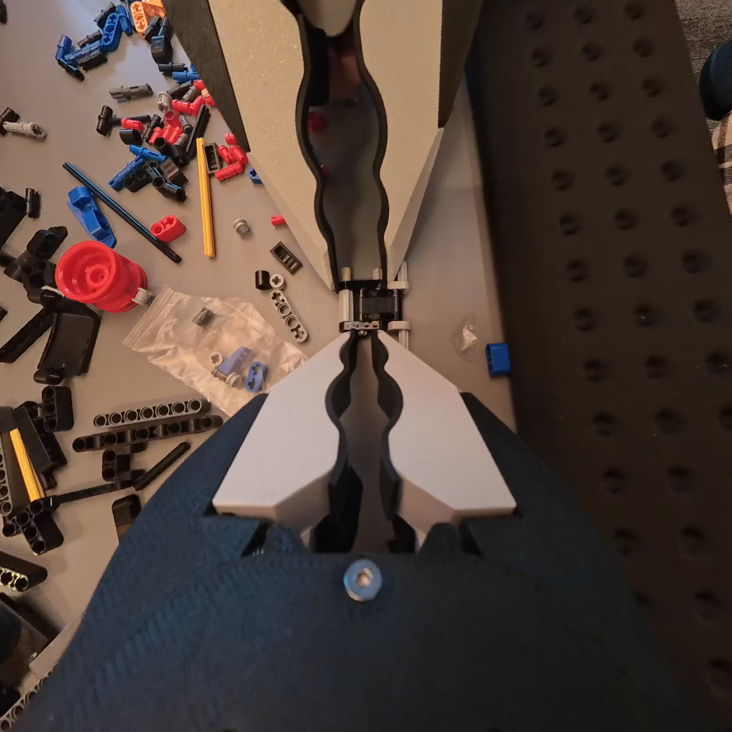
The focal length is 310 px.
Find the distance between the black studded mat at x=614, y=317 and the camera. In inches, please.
The depth of the black studded mat at x=614, y=317 is 5.0 inches.

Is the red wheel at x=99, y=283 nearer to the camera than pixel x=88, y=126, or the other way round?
Of pixel x=88, y=126 and the red wheel at x=99, y=283, the lower depth value goes to the red wheel at x=99, y=283.

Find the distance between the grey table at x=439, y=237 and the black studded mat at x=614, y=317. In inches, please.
Between the grey table at x=439, y=237 and the black studded mat at x=614, y=317, the distance is 3.4 inches.

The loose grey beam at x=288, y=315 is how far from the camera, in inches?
The camera sees the loose grey beam at x=288, y=315 at a depth of 6.2 inches.

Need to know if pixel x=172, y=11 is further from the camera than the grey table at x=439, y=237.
no

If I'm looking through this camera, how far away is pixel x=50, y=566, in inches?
From where the picture was taken, pixel x=50, y=566 is about 5.9 inches away.

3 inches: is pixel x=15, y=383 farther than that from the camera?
yes

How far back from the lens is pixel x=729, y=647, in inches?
The photo places pixel x=729, y=647 at a depth of 4.2 inches.

